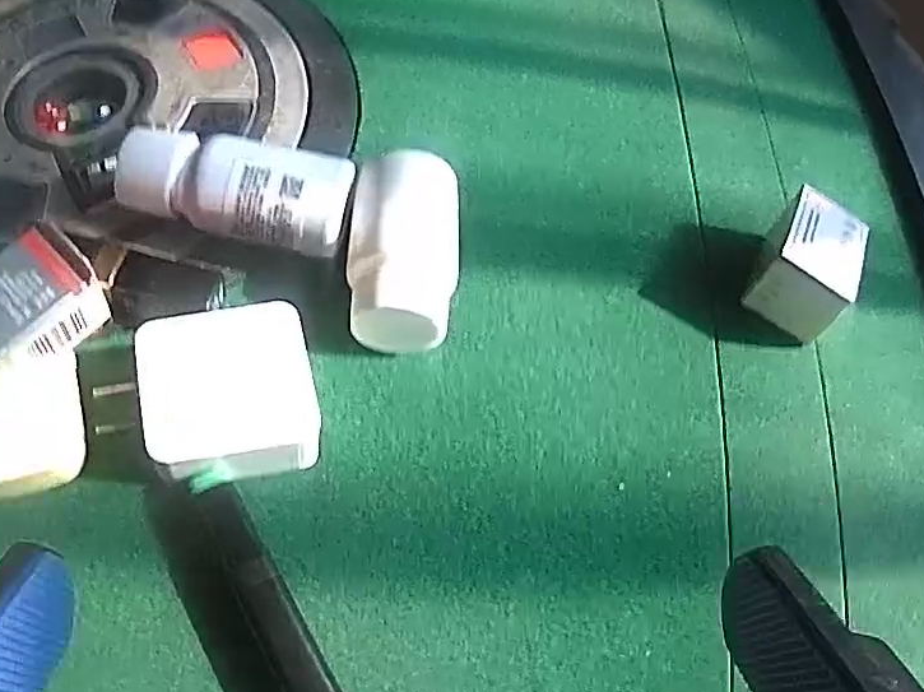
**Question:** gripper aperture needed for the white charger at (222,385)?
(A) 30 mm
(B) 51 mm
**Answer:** B

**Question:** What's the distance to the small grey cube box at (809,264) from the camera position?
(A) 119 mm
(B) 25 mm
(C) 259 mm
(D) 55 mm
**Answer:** C

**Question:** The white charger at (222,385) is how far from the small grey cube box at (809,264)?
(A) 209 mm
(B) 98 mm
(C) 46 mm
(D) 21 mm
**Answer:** A

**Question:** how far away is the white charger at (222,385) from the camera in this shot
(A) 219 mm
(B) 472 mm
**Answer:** A

